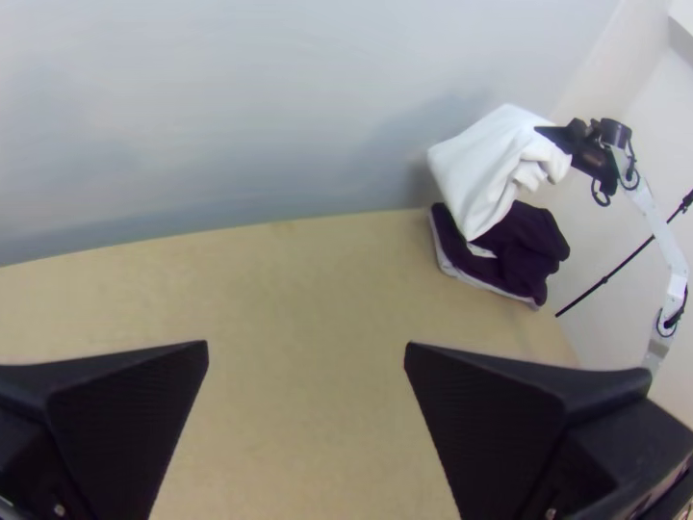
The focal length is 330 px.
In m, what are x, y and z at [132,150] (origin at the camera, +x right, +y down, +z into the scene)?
(-0.320, -0.171, 0.409)

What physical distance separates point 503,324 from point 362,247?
34.1 centimetres

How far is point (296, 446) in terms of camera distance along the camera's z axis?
1.115ft

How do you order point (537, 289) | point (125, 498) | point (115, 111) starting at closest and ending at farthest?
point (125, 498) → point (115, 111) → point (537, 289)

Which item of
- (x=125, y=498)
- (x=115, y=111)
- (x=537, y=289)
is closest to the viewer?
(x=125, y=498)

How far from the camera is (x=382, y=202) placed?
2.880ft

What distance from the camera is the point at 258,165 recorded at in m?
0.573

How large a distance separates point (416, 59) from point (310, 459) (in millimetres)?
656

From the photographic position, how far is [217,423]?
0.317 metres

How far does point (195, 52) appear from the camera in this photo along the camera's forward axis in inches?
13.54

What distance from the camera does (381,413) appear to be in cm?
41.0

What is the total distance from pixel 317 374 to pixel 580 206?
1790 millimetres

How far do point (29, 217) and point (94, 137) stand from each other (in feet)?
0.662

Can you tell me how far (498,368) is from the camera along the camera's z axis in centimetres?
6.7

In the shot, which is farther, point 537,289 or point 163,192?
point 537,289

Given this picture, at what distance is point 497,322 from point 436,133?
45.1 cm

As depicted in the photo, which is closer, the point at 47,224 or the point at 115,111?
the point at 115,111

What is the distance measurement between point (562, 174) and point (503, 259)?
0.656 feet

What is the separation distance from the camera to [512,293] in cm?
66.0

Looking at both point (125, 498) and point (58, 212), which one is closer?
point (125, 498)

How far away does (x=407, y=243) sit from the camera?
2.113 ft

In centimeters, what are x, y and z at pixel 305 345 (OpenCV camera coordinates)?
(-5.3, 11.2, 42.6)

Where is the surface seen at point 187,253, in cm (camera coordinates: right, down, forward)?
(-22.3, -1.0, 42.9)
